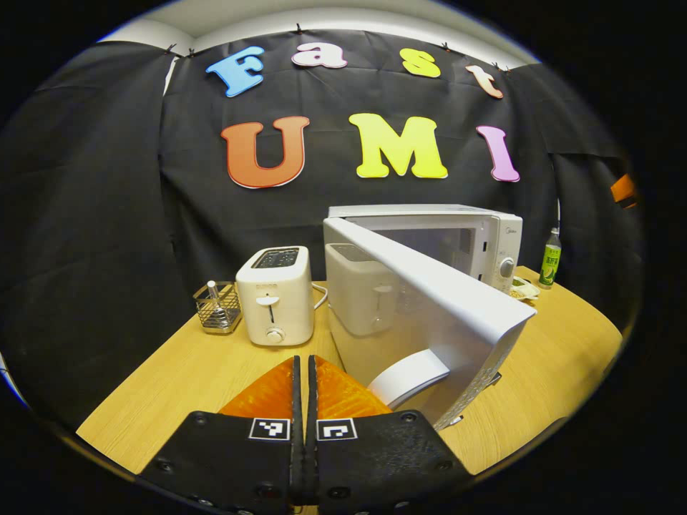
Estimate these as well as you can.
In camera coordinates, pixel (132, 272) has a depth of 48.4 cm.
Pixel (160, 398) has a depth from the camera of 20.1 cm.
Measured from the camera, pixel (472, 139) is 73.4 cm away.
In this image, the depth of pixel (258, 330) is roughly 37.2 cm.
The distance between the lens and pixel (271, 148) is 68.1 cm.
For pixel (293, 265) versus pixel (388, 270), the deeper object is pixel (293, 265).
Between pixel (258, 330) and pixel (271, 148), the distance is 66.7 cm.
